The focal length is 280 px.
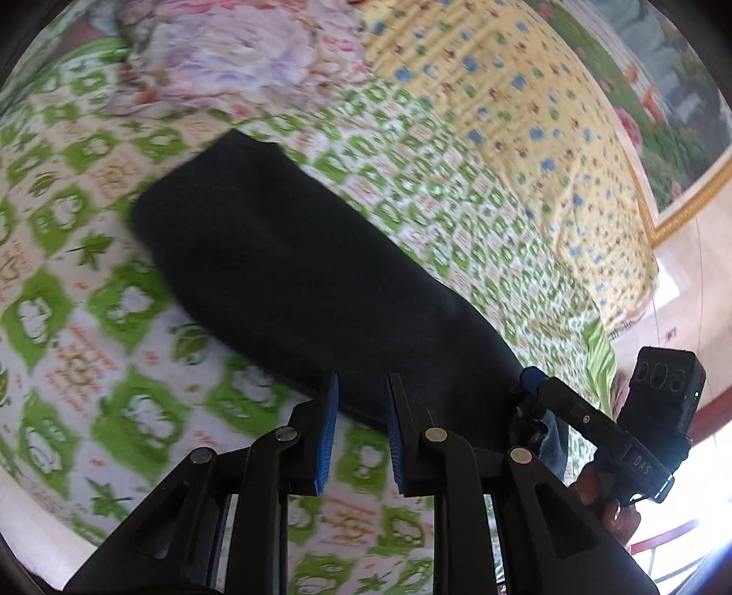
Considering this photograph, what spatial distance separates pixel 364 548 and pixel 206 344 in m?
0.144

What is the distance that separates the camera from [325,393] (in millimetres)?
99

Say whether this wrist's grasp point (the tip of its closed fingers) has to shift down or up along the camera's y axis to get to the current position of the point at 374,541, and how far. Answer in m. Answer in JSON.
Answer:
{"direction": "down", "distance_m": 0.101}

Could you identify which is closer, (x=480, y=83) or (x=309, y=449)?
(x=309, y=449)

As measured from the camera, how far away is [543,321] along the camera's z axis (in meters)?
0.489

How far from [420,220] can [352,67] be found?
0.304 m

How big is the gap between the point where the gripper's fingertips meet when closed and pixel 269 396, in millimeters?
52

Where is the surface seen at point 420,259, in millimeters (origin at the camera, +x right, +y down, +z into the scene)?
(64, -54, 303)

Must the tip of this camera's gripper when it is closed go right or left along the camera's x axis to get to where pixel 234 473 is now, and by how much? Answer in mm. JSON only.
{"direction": "left", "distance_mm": 35}

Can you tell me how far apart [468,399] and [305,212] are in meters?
0.192

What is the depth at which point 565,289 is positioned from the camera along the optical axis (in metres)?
0.616

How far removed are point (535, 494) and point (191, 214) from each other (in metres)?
0.187

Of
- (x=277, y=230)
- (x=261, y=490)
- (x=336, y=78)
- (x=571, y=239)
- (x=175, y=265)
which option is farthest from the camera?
(x=571, y=239)

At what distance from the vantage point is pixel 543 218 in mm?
581

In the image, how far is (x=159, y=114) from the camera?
0.514 feet

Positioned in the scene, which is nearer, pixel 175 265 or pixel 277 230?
pixel 175 265

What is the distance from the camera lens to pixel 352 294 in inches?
7.23

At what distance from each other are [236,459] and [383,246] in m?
0.172

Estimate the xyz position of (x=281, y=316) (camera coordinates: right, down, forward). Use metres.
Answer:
(-0.044, 0.004, 0.151)

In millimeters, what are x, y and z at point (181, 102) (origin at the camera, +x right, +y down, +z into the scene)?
(-167, -193, 170)

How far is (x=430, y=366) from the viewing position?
204 mm

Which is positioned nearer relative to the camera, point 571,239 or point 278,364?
point 278,364

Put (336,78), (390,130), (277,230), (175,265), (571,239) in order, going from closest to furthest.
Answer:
(175,265), (277,230), (336,78), (390,130), (571,239)

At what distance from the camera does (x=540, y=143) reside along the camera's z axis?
45.2 cm

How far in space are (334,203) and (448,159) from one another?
15.79 inches

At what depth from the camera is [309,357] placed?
6.04 inches

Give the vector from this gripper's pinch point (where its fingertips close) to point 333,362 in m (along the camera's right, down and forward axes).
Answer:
(-0.016, -0.004, 0.030)
